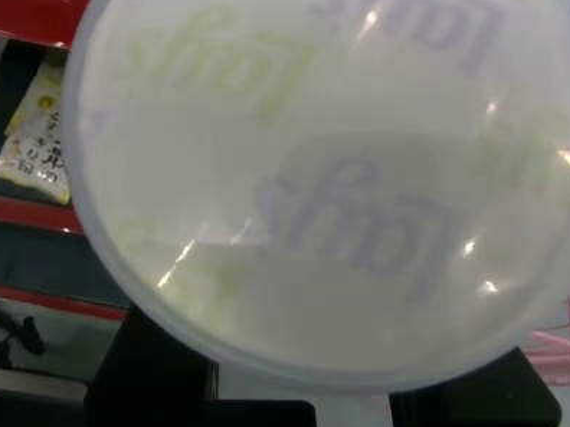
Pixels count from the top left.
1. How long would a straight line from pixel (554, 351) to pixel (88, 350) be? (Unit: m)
About 0.95 meters
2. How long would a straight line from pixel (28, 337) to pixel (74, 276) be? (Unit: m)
About 0.18 meters
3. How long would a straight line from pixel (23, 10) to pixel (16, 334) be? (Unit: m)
About 0.94 meters
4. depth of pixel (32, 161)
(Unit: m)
About 0.67 meters
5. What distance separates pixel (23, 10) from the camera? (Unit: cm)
About 32 centimeters
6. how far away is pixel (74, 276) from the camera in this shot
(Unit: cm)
About 103 centimeters
